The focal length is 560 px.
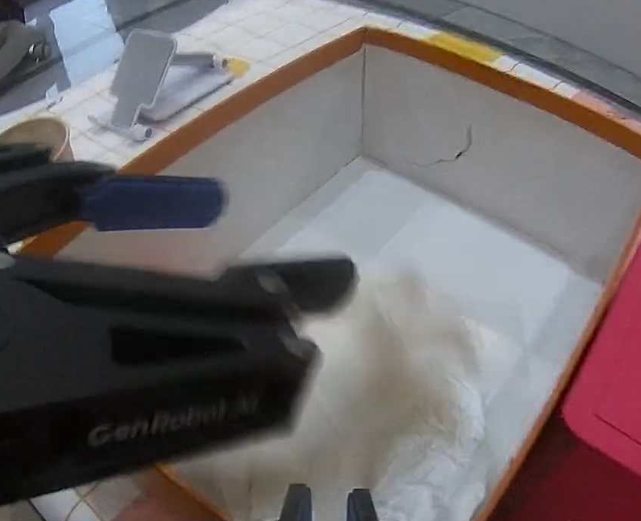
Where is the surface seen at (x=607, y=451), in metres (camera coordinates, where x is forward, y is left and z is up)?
(0.157, -0.091, -0.057)

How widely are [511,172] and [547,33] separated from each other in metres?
1.511

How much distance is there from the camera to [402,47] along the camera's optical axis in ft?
1.183

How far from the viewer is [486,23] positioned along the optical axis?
162.7 cm

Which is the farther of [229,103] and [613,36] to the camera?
[613,36]

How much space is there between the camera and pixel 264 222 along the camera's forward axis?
0.389m

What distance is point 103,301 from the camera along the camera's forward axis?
106 millimetres

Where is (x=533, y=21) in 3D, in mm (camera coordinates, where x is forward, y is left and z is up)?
(1594, -648, 775)

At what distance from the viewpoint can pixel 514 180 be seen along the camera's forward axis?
0.363 meters

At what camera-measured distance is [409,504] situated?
25.4cm

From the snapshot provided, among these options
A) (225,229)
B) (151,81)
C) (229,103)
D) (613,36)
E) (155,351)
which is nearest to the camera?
(155,351)

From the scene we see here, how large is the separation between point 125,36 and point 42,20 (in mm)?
557

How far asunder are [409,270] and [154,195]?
212 millimetres

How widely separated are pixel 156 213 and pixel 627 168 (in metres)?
0.263

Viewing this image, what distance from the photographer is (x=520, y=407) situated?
29.2cm

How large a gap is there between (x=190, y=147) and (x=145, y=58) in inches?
8.76

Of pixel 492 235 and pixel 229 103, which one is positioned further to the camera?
pixel 492 235

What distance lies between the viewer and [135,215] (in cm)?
18.8

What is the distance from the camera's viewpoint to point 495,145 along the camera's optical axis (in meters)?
0.358

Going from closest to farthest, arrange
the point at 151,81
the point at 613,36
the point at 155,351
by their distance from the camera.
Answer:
the point at 155,351
the point at 151,81
the point at 613,36

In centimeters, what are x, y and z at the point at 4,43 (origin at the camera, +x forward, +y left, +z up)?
(141.5, 91.4, 68.3)

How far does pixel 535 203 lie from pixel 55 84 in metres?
1.512

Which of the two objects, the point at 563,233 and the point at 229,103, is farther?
the point at 563,233
